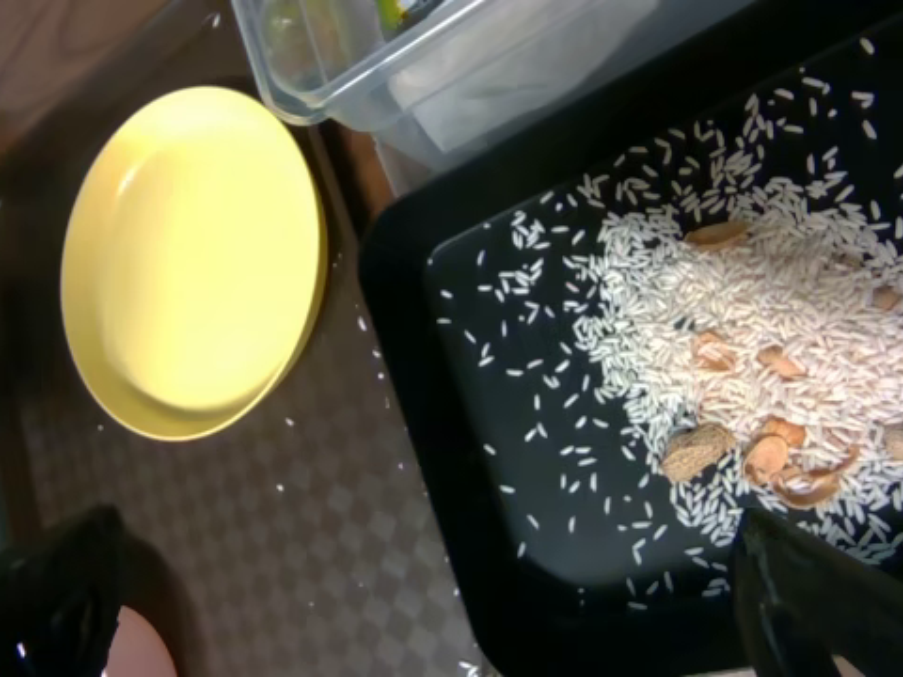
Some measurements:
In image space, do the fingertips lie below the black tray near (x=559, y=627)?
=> No.
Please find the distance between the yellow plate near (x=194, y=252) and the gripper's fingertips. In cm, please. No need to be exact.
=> Looks like 28 centimeters.
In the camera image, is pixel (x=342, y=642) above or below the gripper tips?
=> In the camera image, pixel (x=342, y=642) is below the gripper tips.
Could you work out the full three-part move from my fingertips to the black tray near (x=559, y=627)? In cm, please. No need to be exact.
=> 5 centimeters right, 13 centimeters down and 10 centimeters forward to get there.
